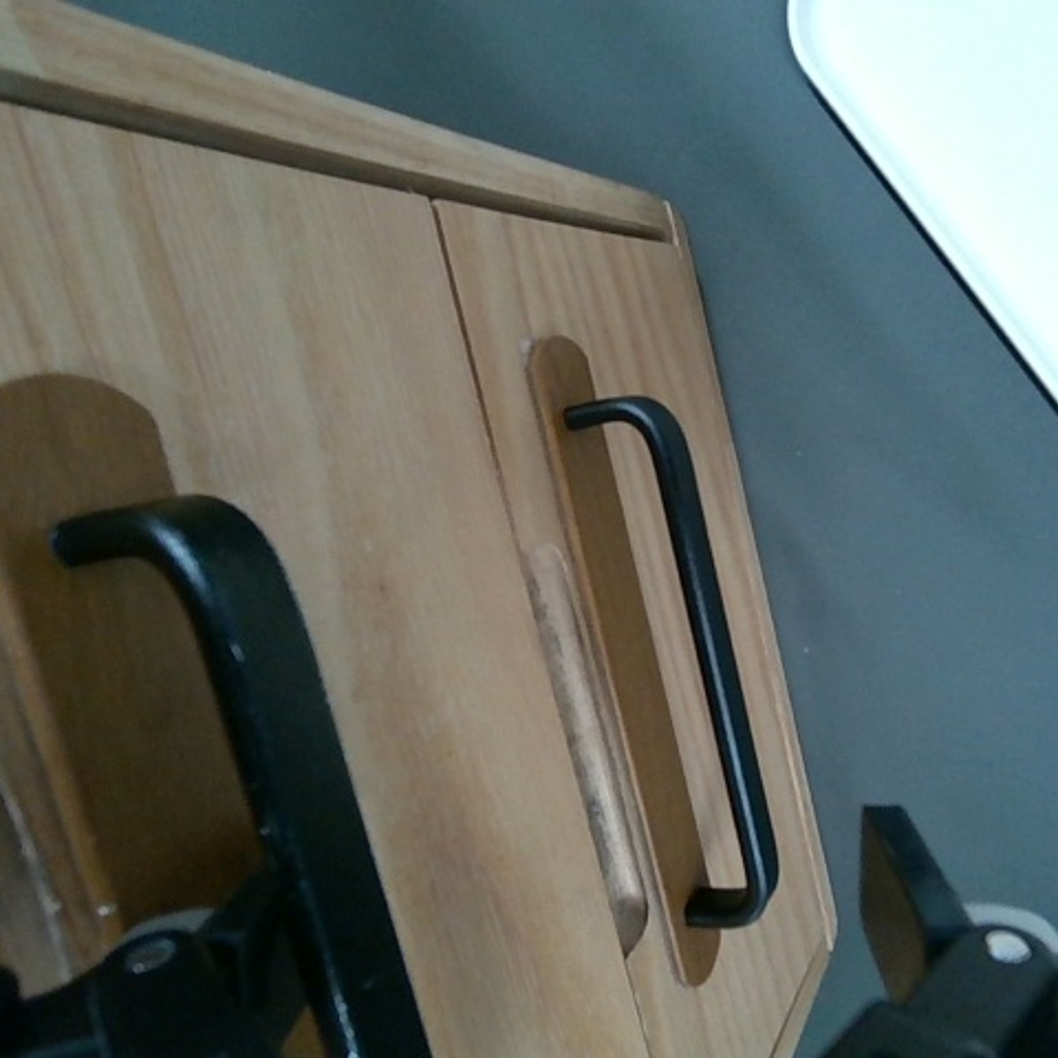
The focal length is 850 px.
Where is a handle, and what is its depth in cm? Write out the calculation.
Pixel: (199, 541)
Edge pixels: (139, 505), (415, 1009)
Apparent size = √((415 − 139)² + (1009 − 505)²) = 575 px
Real size ≈ 8.6 cm
Distance from the camera = focal length × real size ÷ apparent size = 850 × 8.6 ÷ 575 = 12.7 cm
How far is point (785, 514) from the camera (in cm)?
37.2
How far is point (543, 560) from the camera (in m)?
0.237
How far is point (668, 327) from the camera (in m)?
0.330
